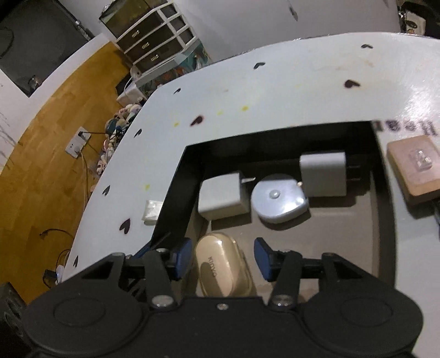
1. At what distance from the camera does the black box at [175, 193] appear in inches? Leave out the unit.
8.2
2. Of the two, the tape measure at [280, 198] and the point at [286, 37], which is closest to the camera?
tape measure at [280, 198]
3. What's the depth of the point at [352, 147] in this frame in inches? Leave out the unit.
6.2
4. What's the z-distance of the point at [117, 269] from the camera in inches? Leave out the unit.
2.8
5. What's the depth to the point at [98, 191] in inches? Leave out the unit.
17.6
